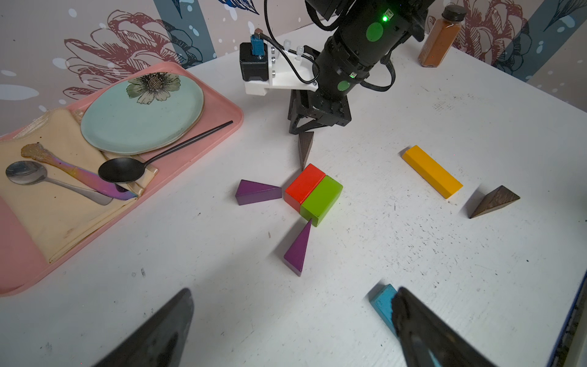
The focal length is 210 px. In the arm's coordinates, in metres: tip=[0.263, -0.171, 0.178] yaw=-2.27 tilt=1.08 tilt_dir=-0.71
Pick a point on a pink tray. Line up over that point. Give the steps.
Pink tray: pixel (236, 109)
Where the gripper would land: (288, 317)
Error right in the image ≈ -0.104 m
Error up in the image ≈ 0.315 m
Image right, in the arm's axes = (cos(yaw), sin(yaw)) = (cos(-2.27), sin(-2.27)) = (-0.644, -0.765)
Image up, in the arm's axes = (-sin(yaw), cos(yaw)) = (0.765, -0.644)
Move = error right * image right + error up * image up = -0.104 * (-0.644, -0.765) + 0.315 * (0.765, -0.644) = (0.308, -0.123) m
Goal = tip + move = (0.263, -0.171) + (0.308, -0.123) = (0.571, -0.294) m
Length of the move = sqrt(0.308^2 + (-0.123)^2) = 0.332 m
Already lined up (within 0.02 m)? 0.332 >= 0.02, so no
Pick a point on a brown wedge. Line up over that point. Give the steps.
Brown wedge: pixel (306, 147)
Where the gripper would land: (288, 317)
Error right in the image ≈ 0.025 m
Error up in the image ≈ 0.213 m
Image right, in the arm's axes = (cos(yaw), sin(yaw)) = (cos(-2.27), sin(-2.27)) = (-0.644, -0.765)
Image up, in the arm's axes = (-sin(yaw), cos(yaw)) = (0.765, -0.644)
Move = error right * image right + error up * image up = 0.025 * (-0.644, -0.765) + 0.213 * (0.765, -0.644) = (0.147, -0.156) m
Goal = tip + move = (0.263, -0.171) + (0.147, -0.156) = (0.410, -0.327) m
Length of the move = sqrt(0.147^2 + (-0.156)^2) = 0.214 m
Already lined up (within 0.02 m)? 0.214 >= 0.02, so no
